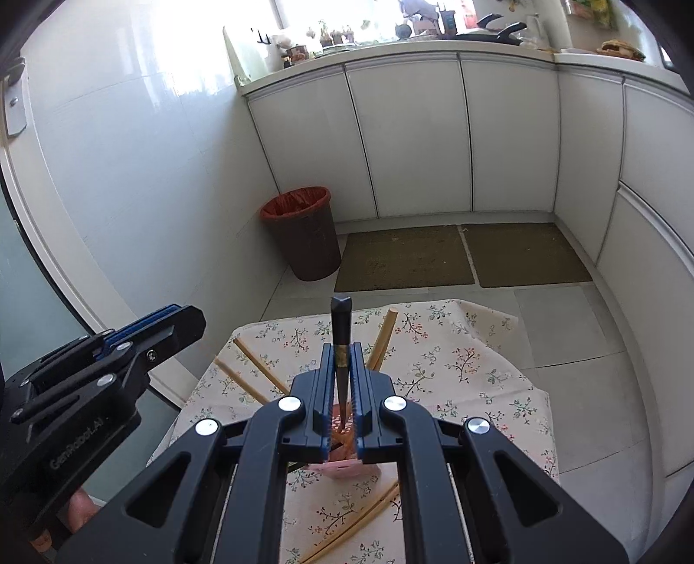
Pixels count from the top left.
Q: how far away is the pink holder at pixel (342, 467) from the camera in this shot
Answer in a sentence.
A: Its depth is about 0.234 meters.
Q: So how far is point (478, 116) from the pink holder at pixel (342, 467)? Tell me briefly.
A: About 1.052 meters apart.
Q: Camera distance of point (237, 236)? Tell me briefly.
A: 0.834 meters, roughly.
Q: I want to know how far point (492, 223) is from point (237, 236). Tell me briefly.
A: 1.048 meters or so.
